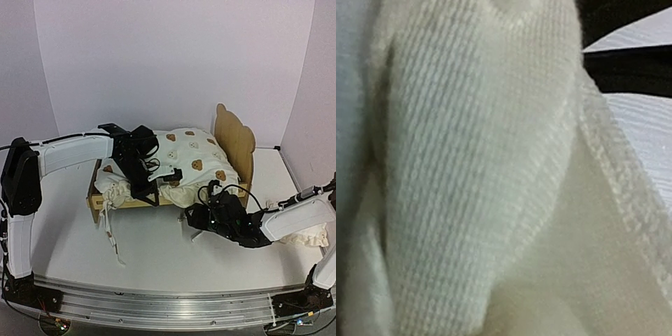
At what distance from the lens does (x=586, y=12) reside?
0.097 metres

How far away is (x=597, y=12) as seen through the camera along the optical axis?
9.5 centimetres

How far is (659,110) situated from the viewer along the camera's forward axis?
24.7 centimetres

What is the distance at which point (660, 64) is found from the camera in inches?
4.55
